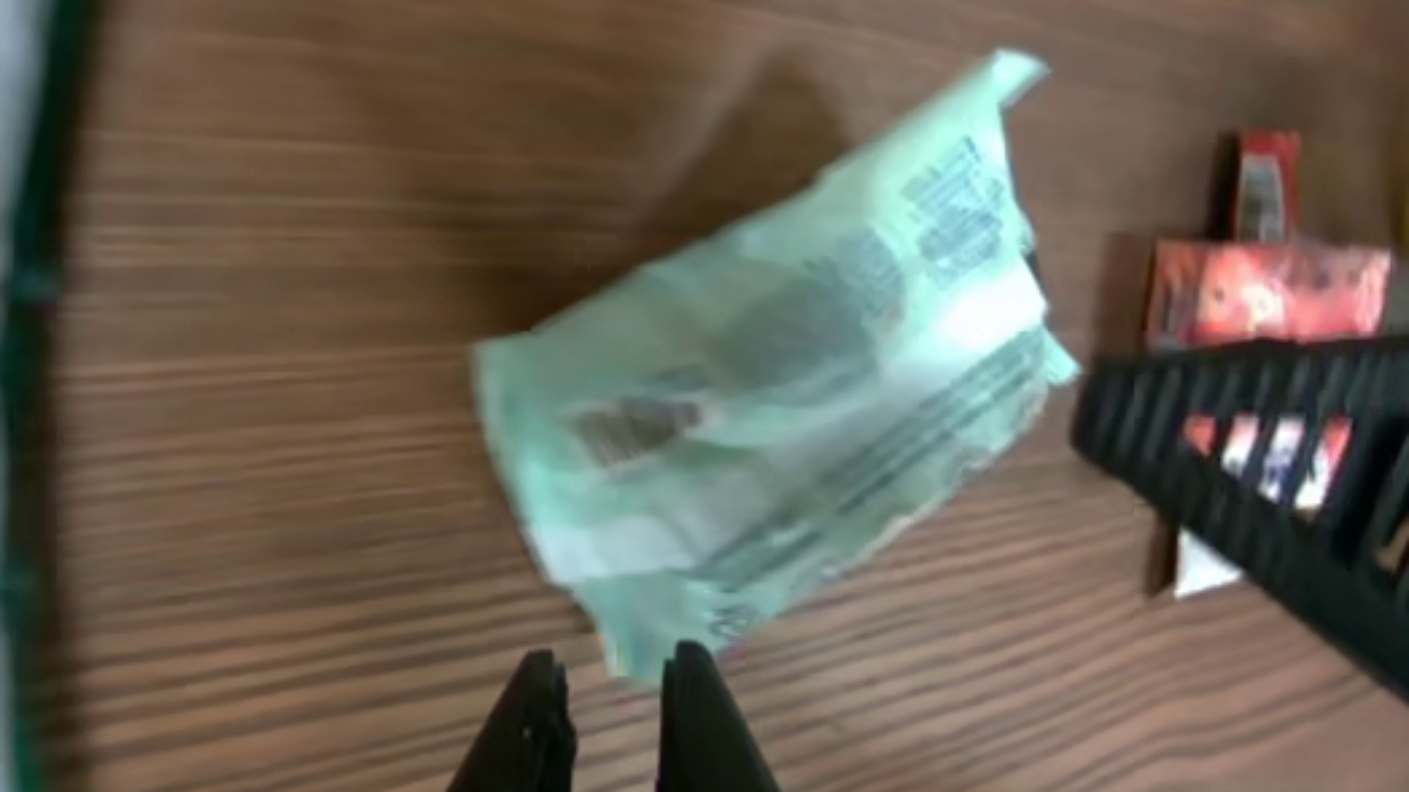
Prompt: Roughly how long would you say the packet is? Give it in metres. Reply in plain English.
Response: About 0.113 m, I think.

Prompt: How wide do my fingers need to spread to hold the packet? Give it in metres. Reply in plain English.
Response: Somewhere near 0.068 m.

